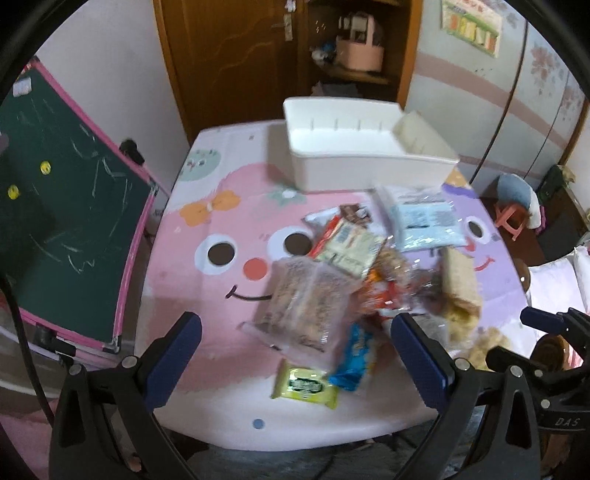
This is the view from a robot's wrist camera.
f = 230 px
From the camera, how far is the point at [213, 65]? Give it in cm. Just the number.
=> 102.4
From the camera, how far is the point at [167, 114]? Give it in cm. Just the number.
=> 110.1
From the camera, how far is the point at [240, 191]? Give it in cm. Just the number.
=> 38.6
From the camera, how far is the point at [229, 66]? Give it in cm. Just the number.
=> 105.1
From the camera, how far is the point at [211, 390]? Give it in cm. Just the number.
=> 21.5
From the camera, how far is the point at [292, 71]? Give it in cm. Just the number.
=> 113.4
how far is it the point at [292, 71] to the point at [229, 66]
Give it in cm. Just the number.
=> 41.2
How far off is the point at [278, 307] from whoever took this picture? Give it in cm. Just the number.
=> 23.2
